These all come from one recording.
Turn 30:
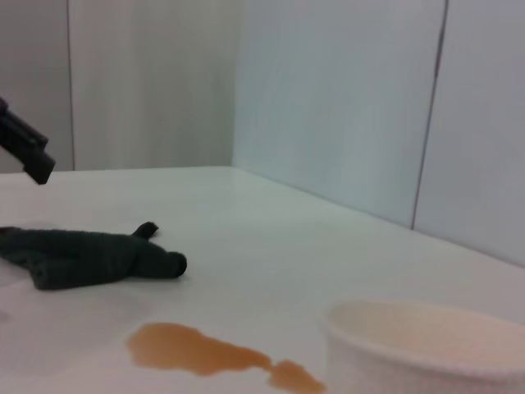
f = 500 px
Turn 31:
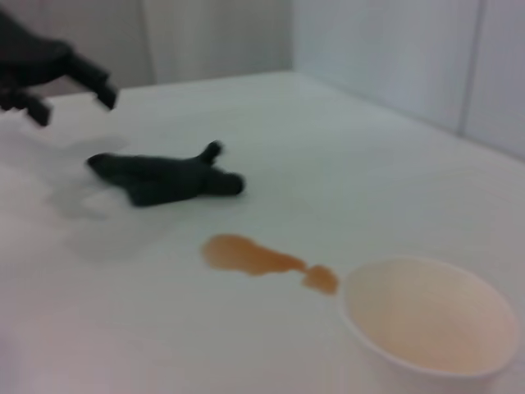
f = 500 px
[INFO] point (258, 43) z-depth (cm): 126.4
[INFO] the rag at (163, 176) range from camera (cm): 48.4
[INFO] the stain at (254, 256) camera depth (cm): 39.8
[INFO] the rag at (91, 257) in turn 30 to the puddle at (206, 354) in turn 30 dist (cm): 13.0
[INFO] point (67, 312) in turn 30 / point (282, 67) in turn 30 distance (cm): 53.6
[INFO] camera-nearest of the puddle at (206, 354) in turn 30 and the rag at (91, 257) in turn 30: puddle
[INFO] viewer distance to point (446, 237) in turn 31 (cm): 44.9
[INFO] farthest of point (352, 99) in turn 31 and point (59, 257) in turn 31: point (352, 99) in turn 31
